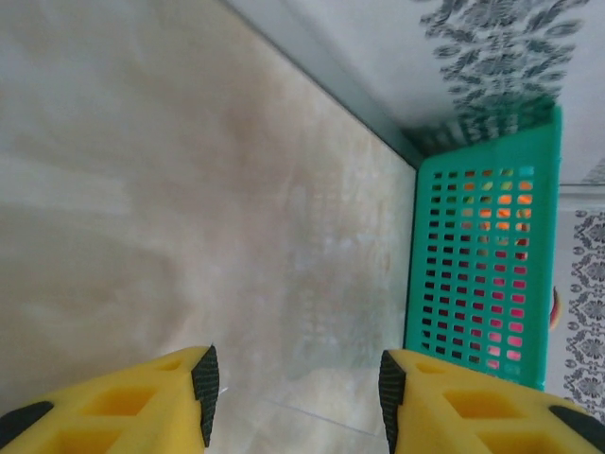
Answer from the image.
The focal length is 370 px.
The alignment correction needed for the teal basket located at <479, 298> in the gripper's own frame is 14.3 cm to the right and 10.5 cm down.
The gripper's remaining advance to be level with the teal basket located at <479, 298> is 17.1 cm.
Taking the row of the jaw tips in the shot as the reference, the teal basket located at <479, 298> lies above it.
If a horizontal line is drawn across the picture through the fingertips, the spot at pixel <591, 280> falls above it.
